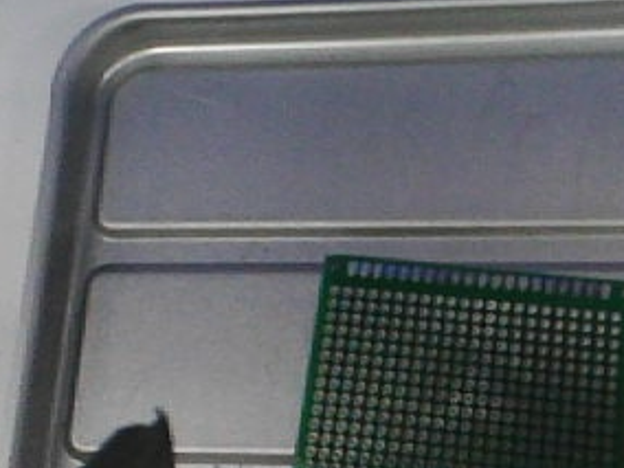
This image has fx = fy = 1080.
**Question:** Camera-to-spot at [552, 405] range, in metres? Use a full sentence.
**Answer:** The spot at [552, 405] has a depth from the camera of 0.197 meters.

**Question:** From where this photo was taken, how far away is the spot at [605, 88], in metres? Use a full sentence.
**Answer:** The spot at [605, 88] sits 0.213 meters from the camera.

**Question:** Tell me the distance from the viewpoint to the spot at [205, 295]. [metres] Use a full sentence.
**Answer:** The z-distance from the camera to the spot at [205, 295] is 0.218 meters.

